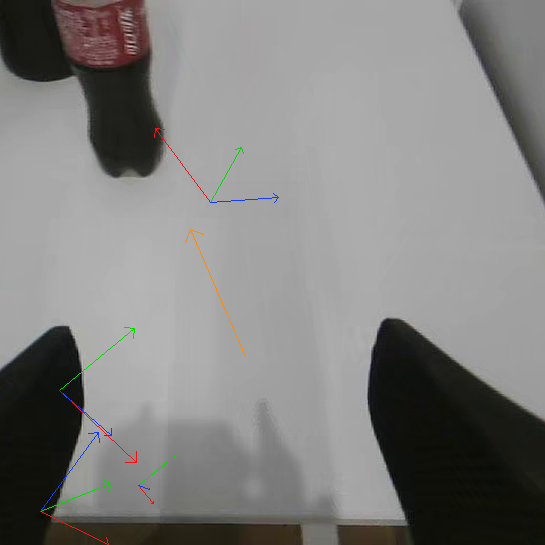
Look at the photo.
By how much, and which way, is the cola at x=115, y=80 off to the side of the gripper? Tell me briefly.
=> It comes to 2.9 inches to the left.
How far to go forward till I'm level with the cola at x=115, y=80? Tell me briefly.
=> Approx. 11.9 inches.
